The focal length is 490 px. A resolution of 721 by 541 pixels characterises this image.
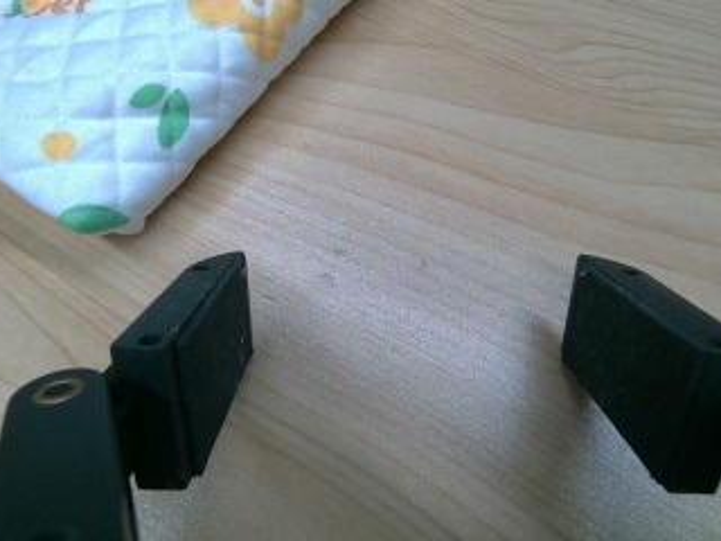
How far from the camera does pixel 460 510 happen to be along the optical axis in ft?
0.293

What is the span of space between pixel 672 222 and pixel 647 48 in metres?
0.064

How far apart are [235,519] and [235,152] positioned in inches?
3.44

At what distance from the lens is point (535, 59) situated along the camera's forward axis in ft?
0.476

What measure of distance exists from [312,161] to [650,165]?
0.290 feet

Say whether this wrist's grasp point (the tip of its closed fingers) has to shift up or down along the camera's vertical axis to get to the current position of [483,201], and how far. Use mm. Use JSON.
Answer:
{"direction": "up", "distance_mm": 26}

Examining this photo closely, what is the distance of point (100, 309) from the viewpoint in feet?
0.358

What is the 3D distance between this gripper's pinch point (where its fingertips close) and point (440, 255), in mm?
15

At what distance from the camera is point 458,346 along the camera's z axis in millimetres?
104

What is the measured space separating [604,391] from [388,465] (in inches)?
1.63

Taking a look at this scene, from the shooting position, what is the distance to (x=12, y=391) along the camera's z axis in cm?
10.1

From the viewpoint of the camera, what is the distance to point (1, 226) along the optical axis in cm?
12.0

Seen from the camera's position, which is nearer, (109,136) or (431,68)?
(109,136)

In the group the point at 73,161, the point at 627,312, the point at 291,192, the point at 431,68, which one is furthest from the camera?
the point at 431,68

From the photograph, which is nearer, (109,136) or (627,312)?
(627,312)

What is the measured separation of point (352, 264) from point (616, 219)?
0.215 ft

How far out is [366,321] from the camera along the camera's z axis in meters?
0.107

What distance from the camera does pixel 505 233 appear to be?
11.7 cm

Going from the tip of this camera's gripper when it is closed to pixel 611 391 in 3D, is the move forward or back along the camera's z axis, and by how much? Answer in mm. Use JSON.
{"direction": "back", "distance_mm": 36}

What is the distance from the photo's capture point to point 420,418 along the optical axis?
97 millimetres

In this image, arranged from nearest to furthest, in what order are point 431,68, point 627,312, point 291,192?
1. point 627,312
2. point 291,192
3. point 431,68

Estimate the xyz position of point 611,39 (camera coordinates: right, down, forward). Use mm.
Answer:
(78, -71, 149)

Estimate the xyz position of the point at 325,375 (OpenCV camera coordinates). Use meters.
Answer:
(-0.007, 0.022, 0.102)

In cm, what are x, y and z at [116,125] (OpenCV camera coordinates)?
(-5.3, -3.2, 10.7)

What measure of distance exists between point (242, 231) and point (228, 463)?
0.053m

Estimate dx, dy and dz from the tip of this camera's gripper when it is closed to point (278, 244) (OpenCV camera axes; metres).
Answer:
(-0.030, -0.015, 0.004)
